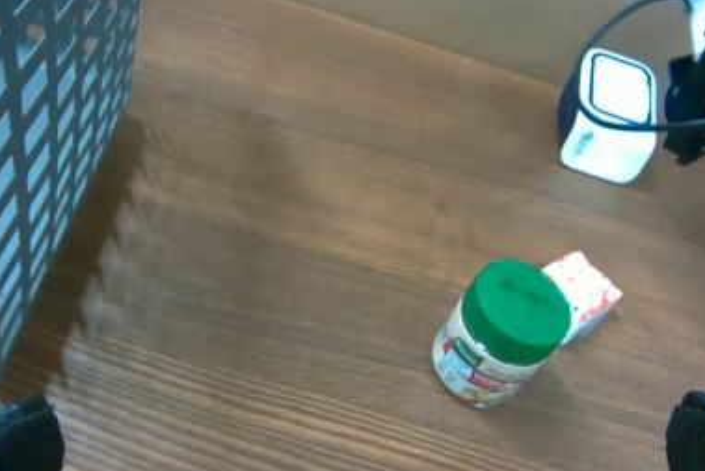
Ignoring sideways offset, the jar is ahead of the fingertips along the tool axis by 22 centimetres.
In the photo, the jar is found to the right of the gripper.
